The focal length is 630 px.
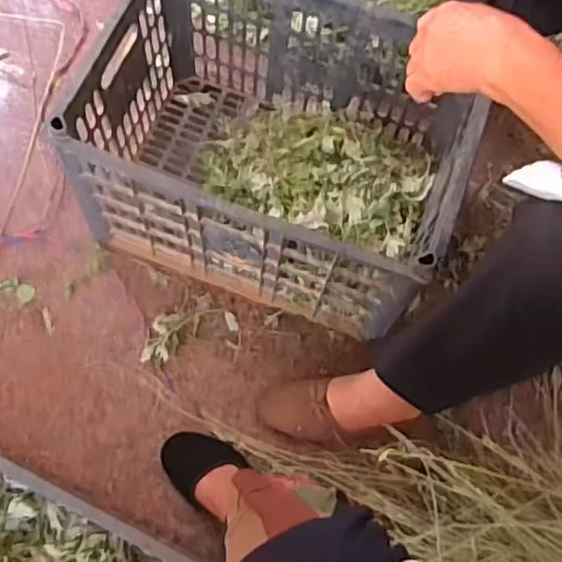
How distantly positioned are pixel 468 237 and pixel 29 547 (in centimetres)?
79.1

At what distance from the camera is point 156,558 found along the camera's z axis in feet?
2.486

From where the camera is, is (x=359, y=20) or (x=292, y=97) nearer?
(x=359, y=20)

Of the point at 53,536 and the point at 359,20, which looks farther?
the point at 359,20

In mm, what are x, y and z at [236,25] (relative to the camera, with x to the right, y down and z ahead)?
(-69, -390, 961)

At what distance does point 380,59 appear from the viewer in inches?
36.22

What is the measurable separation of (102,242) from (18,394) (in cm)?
26.0

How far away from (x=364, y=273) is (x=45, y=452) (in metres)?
0.516

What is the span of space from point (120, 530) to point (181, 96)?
27.63 inches

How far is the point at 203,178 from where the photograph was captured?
3.389ft

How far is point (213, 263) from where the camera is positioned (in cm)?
96.3

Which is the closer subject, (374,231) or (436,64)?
(436,64)

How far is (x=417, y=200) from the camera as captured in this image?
0.939 meters

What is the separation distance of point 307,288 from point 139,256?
28.2cm

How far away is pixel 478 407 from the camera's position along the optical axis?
95.0 cm

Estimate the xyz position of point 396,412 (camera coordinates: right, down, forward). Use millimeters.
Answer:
(152, 173, 851)

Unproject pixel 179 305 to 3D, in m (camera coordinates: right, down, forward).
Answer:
(-0.157, 0.038, 0.972)

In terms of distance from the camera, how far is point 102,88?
2.685 feet

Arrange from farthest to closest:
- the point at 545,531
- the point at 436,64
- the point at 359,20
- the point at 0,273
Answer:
the point at 0,273
the point at 359,20
the point at 545,531
the point at 436,64

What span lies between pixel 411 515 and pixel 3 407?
1.947ft

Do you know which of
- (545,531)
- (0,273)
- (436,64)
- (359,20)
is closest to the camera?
(436,64)

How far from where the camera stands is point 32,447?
0.888 m

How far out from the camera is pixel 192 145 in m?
1.060
